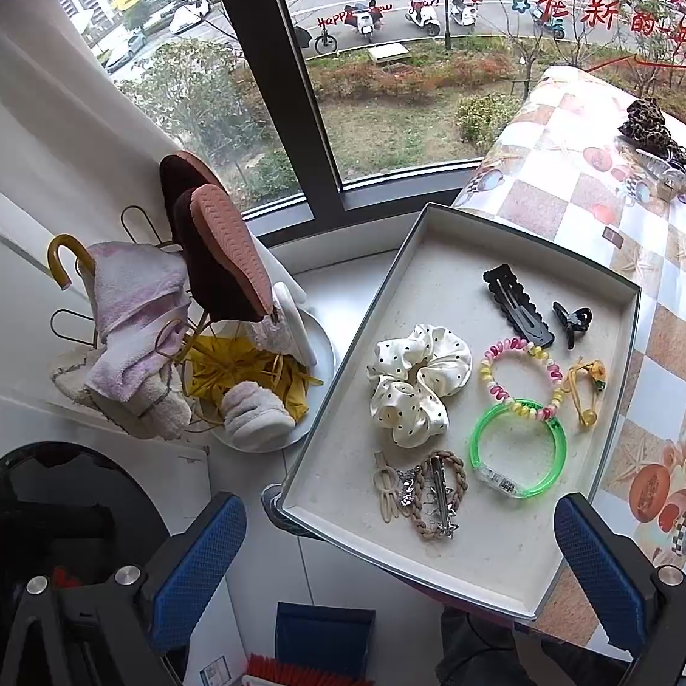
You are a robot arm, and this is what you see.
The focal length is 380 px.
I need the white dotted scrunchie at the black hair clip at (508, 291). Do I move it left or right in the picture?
right
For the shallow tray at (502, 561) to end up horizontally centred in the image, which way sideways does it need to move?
left
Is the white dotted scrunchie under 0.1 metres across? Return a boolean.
true
